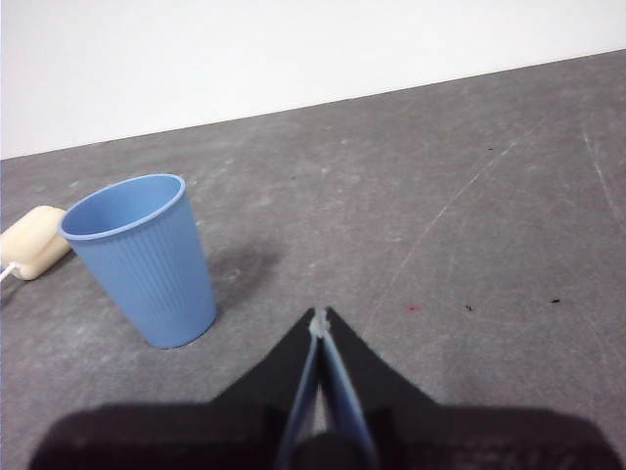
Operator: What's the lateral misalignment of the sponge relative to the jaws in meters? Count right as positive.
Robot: -0.282
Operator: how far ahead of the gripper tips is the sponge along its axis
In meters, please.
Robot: 0.293
